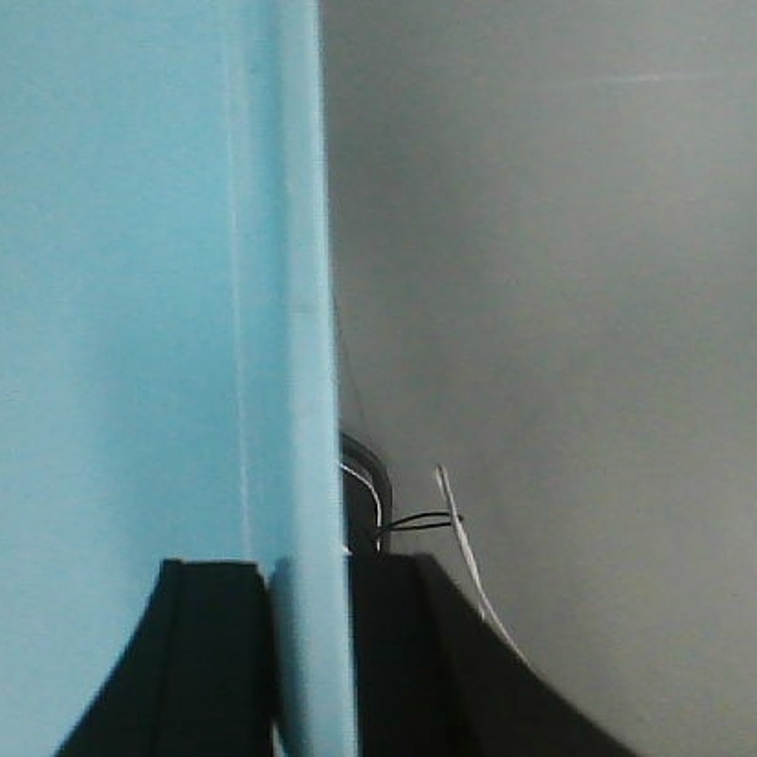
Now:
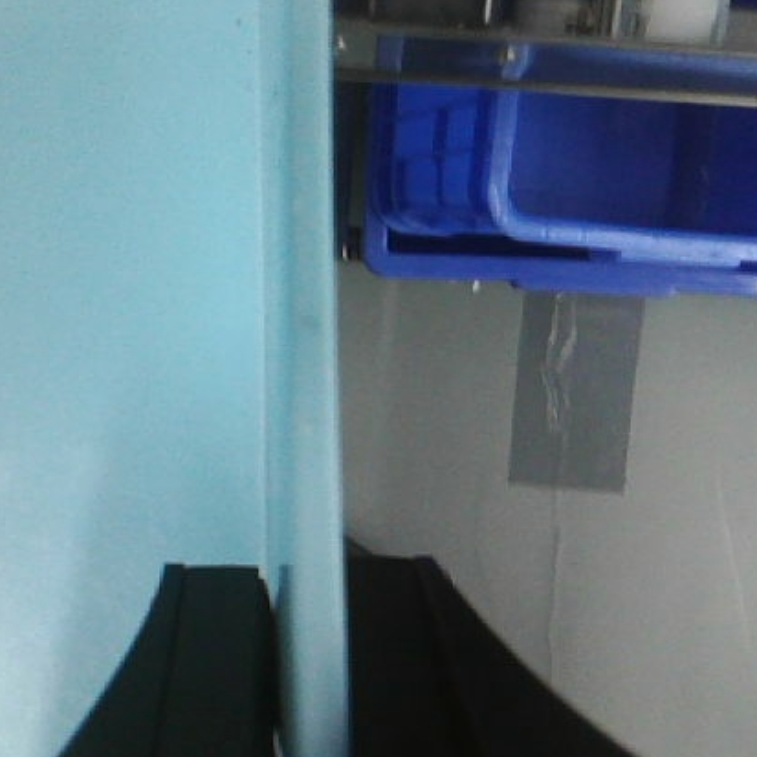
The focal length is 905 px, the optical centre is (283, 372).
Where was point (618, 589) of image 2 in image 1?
[592, 472]
